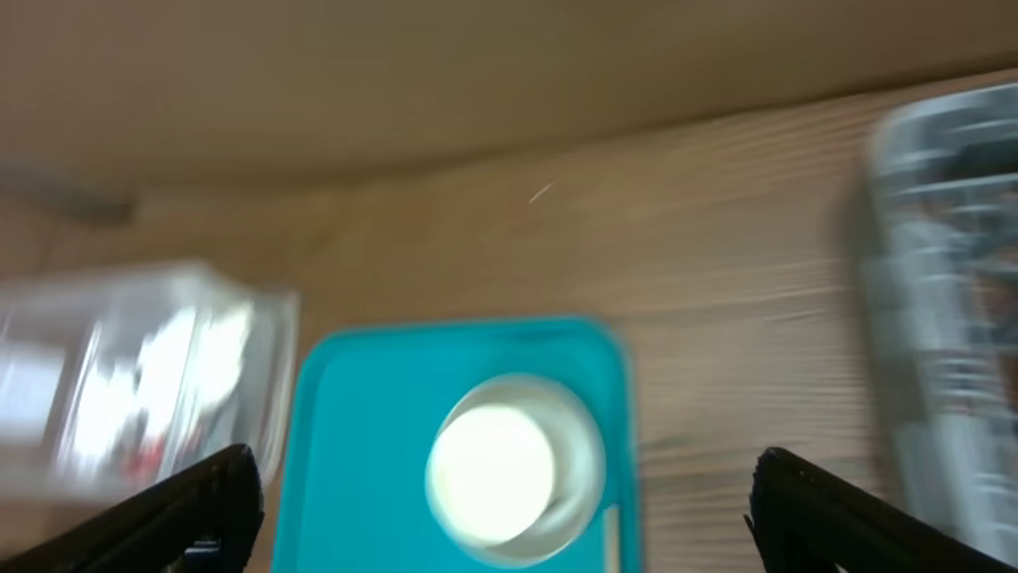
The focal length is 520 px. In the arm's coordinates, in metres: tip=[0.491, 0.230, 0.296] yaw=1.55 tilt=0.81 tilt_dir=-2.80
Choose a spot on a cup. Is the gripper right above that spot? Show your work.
Cup: pixel (495, 467)
Spot straight below the gripper: (654, 458)
Gap right in the image: about -0.086 m
Gap up in the image: about -0.005 m
Image right, in the arm's axes = (cos(yaw), sin(yaw)) = (cos(1.55), sin(1.55)) = (0.021, 1.000)
Image up, in the arm's axes = (-sin(yaw), cos(yaw)) = (-1.000, 0.021)
Move = gap right * image right + gap up * image up = -0.086 * (0.021, 1.000) + (-0.005) * (-1.000, 0.021) = (0.003, -0.086) m
Target = tip + move = (0.491, 0.230) + (0.003, -0.086) = (0.494, 0.144) m
Distance to move = sqrt(0.003^2 + (-0.086)^2) = 0.086 m
Lined up (within 0.02 m)? 0.086 >= 0.02, so no
